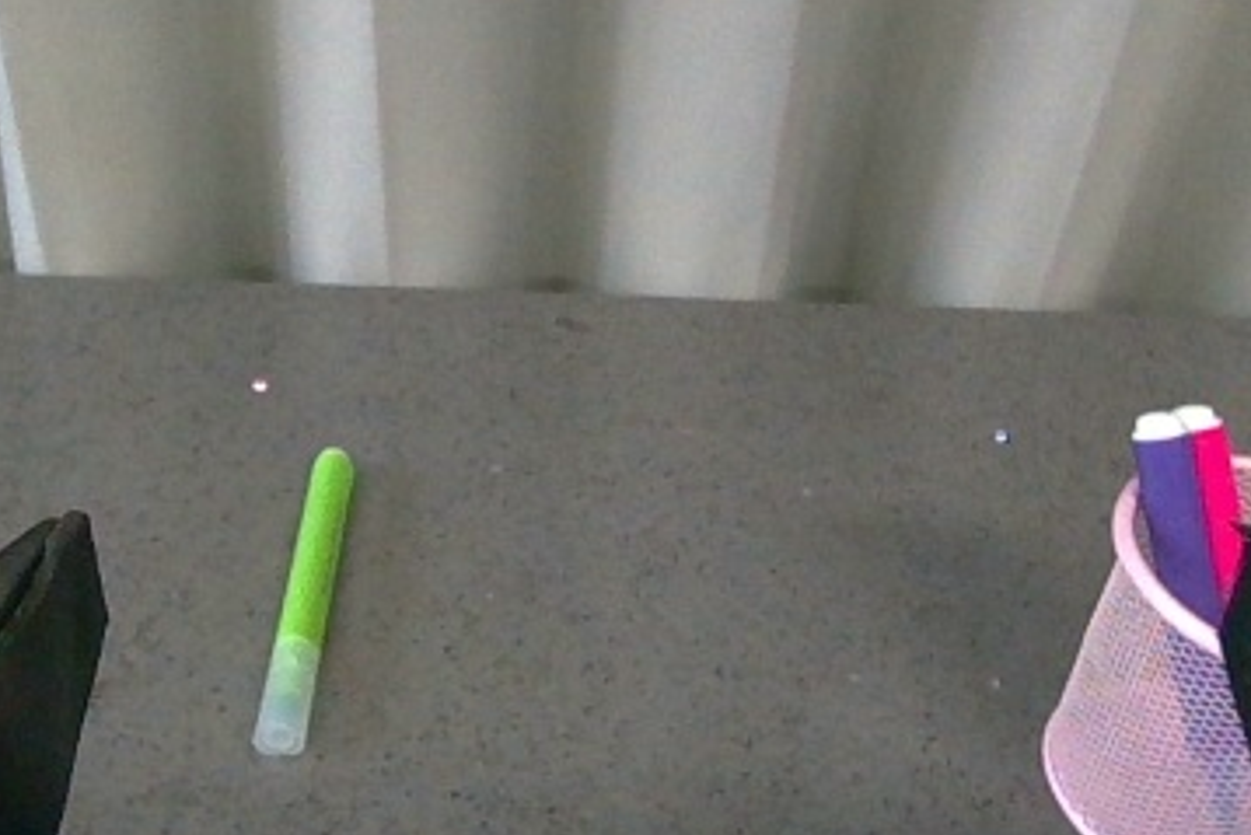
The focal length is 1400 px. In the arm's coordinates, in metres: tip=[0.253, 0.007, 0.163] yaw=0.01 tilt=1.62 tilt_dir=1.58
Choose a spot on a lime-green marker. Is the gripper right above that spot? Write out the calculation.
Lime-green marker: pixel (288, 700)
Going straight down, the gripper lands: below the picture
Gap right in the picture ≈ -0.075 m
Gap up in the picture ≈ 0.248 m
Picture right, in the arm's axes = (cos(yaw), sin(yaw)) = (cos(0.01), sin(0.01)) = (1.000, 0.010)
Picture up, in the arm's axes = (-sin(yaw), cos(yaw)) = (-0.010, 1.000)
Move = gap right · picture right + gap up · picture up = -0.075 · (1.000, 0.010) + 0.248 · (-0.010, 1.000) = (-0.077, 0.247) m
New position = tip + move = (0.253, 0.007) + (-0.077, 0.247) = (0.176, 0.254) m
Distance to move = √((-0.077)² + 0.247²) = 0.259 m
Lined up (within 0.02 m)? 0.259 ≥ 0.02, so no
